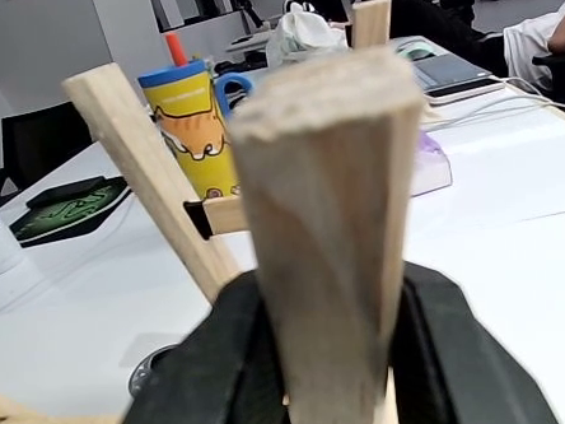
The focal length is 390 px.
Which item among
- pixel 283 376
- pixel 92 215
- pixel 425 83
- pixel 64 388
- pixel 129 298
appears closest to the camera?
pixel 283 376

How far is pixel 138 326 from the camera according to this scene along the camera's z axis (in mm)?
417

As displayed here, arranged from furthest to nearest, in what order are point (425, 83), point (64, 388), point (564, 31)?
point (564, 31) > point (425, 83) > point (64, 388)

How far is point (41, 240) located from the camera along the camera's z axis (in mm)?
726

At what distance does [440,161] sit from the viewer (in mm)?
483

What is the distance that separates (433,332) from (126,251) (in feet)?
1.956

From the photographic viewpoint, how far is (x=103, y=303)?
18.84 inches

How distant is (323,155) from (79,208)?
2.871 ft

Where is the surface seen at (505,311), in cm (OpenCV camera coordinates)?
(17.9, 7.9, 28.5)

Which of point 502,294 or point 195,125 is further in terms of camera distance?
point 195,125

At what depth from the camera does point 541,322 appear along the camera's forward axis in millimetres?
266

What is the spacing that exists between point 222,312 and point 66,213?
2.793ft

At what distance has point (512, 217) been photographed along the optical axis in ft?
1.287

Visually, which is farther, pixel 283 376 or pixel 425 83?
pixel 425 83

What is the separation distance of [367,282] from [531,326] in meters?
0.278

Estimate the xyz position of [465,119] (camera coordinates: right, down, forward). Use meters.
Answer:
(0.323, -0.164, 0.673)

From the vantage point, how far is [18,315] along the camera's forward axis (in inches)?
20.24

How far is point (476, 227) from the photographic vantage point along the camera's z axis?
39.5 centimetres

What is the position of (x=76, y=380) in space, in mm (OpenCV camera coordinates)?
(-190, 157, 370)

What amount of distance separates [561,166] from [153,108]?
1.688 feet

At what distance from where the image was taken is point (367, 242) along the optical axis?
0.059 metres

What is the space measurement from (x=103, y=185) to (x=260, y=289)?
93.4cm

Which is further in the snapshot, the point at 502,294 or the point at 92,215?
the point at 92,215
